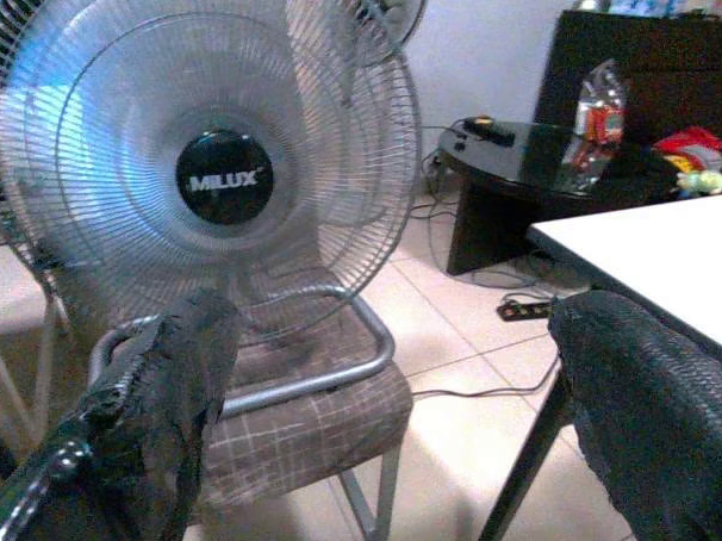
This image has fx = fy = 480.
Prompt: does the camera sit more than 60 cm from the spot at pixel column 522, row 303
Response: Yes.

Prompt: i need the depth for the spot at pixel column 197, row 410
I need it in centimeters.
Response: 7.7 cm.

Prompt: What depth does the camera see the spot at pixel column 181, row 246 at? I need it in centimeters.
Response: 47.4 cm.

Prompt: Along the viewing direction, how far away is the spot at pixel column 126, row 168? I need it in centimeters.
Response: 43.1 cm.

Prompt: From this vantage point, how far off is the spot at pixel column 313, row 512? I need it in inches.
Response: 34.1 in.

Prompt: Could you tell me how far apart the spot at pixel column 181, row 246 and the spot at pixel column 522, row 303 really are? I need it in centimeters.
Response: 113.0 cm.

